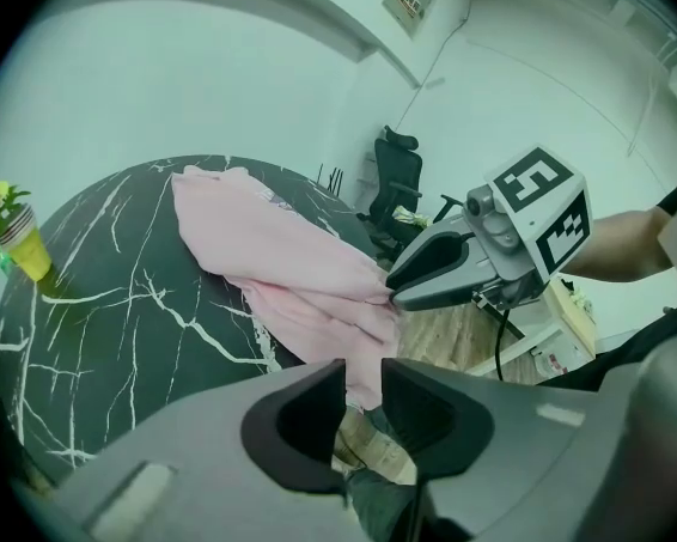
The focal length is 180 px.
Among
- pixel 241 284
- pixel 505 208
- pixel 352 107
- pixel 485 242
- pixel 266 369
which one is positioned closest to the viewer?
pixel 505 208

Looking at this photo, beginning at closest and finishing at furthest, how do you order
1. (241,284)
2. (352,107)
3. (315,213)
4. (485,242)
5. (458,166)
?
(485,242), (241,284), (315,213), (352,107), (458,166)

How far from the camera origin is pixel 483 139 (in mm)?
978

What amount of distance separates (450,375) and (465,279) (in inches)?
3.77

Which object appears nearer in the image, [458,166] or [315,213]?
[315,213]

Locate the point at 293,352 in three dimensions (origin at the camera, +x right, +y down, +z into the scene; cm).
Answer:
(-4.6, 8.2, 17.4)

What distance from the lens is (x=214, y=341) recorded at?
16.3cm

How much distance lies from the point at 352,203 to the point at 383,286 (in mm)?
1688

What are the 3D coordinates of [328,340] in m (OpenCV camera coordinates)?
(-0.011, 0.069, 0.173)

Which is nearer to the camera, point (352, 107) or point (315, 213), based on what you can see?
point (315, 213)

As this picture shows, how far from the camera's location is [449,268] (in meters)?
0.14

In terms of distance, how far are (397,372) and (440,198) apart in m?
1.75

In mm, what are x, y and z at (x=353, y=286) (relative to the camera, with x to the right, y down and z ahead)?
(15, 16, 181)

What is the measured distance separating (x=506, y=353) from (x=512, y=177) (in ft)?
3.55

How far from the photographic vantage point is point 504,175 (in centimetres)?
10.4

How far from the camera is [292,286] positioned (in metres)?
0.19

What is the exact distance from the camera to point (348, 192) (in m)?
1.58

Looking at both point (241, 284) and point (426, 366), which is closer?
point (426, 366)

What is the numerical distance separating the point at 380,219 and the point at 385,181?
331 millimetres

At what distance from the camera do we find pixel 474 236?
0.14 meters

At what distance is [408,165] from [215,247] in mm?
1576

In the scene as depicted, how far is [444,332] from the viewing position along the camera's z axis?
119.5cm

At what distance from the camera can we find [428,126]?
47.01 inches
